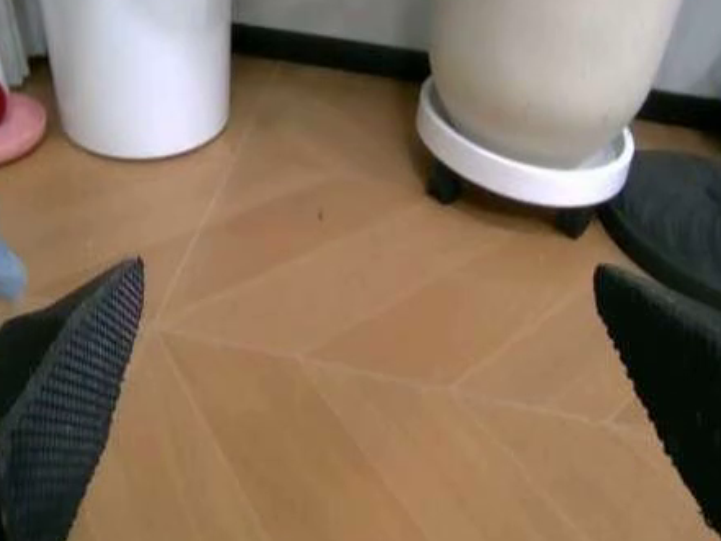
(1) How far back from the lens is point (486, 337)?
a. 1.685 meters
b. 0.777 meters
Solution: b
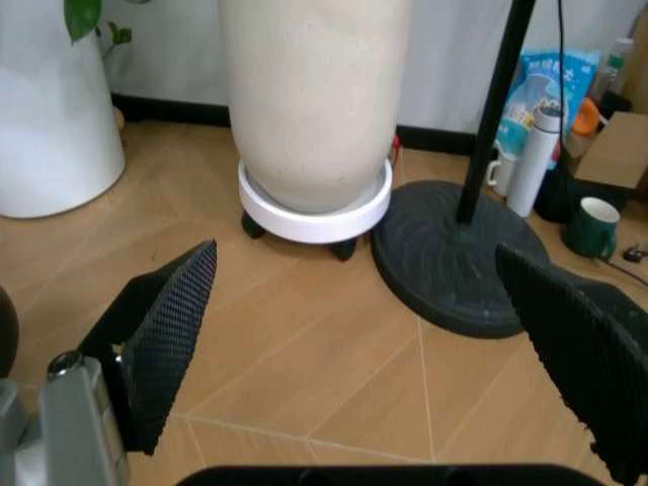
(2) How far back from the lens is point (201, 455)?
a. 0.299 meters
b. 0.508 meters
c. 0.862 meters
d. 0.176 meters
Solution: b
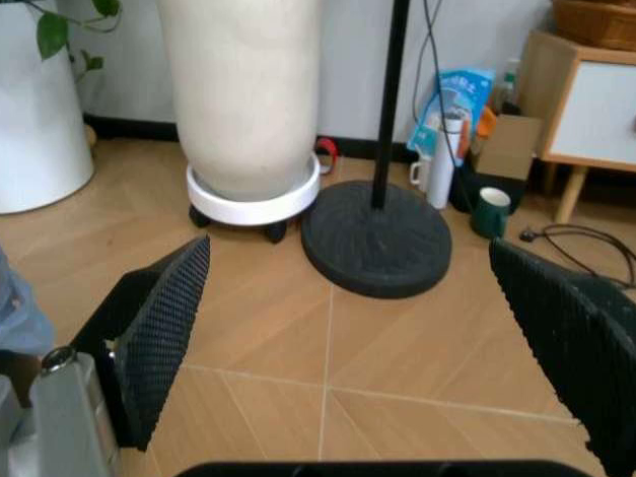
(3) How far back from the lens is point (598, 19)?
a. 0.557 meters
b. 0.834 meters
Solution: b
